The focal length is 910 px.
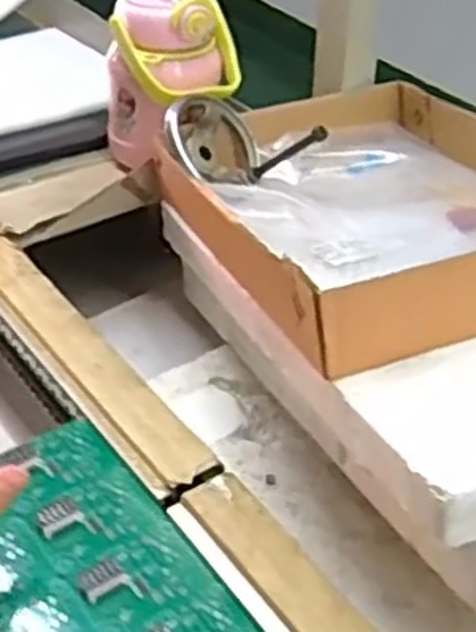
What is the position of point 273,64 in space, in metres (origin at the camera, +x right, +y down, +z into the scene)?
(0.048, -0.337, 1.213)

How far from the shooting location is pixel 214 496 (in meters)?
0.540

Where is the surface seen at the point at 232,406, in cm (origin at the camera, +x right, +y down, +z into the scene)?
(-0.4, 6.9, 69.8)

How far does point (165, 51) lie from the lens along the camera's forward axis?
0.772 meters

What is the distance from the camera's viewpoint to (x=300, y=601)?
19.00 inches

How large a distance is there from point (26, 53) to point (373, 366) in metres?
1.003

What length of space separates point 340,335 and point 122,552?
17.3 cm

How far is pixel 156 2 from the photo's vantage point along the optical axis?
77.1cm

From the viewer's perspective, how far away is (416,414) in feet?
1.572

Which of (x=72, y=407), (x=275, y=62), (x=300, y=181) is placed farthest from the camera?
(x=275, y=62)

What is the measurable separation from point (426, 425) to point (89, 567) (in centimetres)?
20.2

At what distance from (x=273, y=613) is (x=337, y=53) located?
0.519m

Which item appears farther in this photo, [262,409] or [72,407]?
[262,409]

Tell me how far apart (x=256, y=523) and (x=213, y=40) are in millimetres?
452

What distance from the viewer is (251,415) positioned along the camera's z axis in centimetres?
69.2

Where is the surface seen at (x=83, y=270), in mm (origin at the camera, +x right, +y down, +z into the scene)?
(-143, -43, 850)

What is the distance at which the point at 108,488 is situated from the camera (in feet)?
1.823

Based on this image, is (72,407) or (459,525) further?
(72,407)

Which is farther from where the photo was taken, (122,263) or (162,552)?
(122,263)

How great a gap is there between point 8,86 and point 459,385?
0.972m

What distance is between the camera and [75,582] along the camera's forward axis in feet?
1.640

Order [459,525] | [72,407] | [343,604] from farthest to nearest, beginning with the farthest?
1. [72,407]
2. [343,604]
3. [459,525]

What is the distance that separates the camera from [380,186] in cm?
80.0
